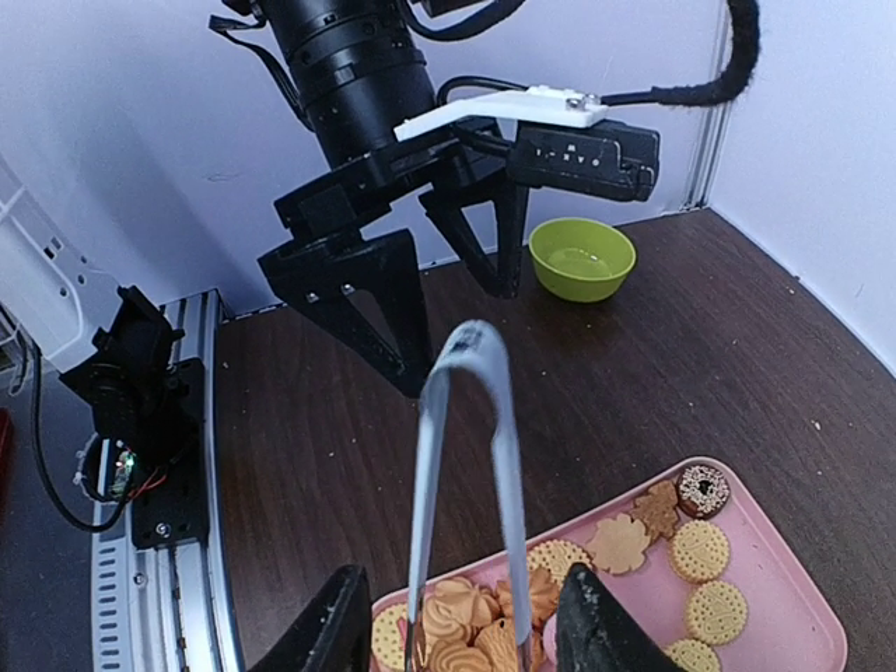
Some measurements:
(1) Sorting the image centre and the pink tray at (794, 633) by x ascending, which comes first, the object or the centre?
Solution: The centre.
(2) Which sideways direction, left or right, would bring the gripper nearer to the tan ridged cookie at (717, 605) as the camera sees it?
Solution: Right.
